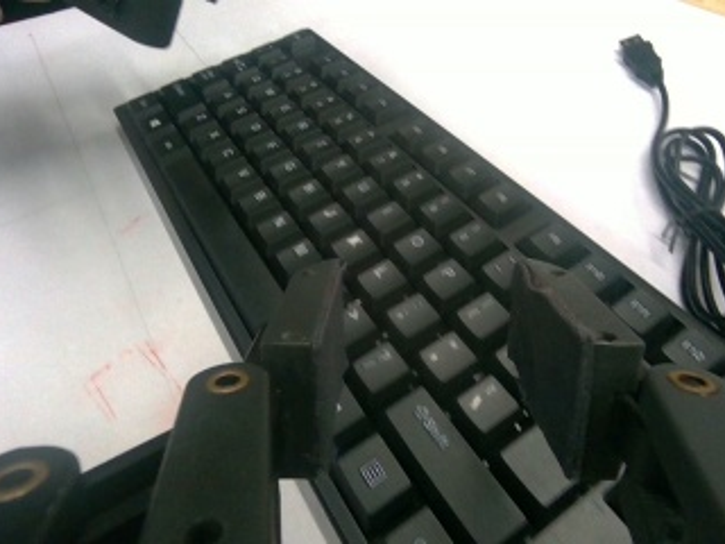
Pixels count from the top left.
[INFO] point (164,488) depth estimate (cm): 5.3
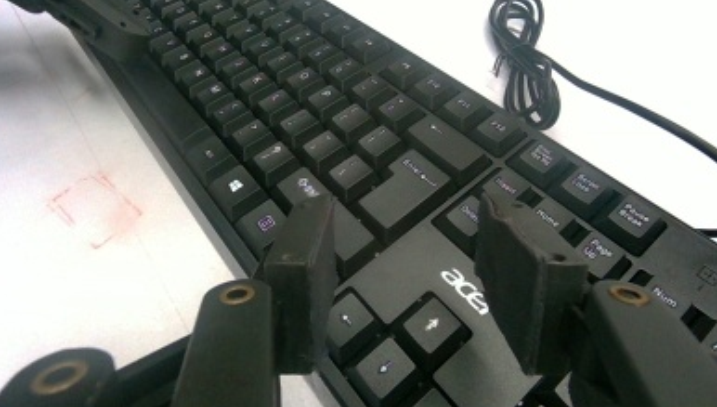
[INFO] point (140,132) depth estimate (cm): 21.6
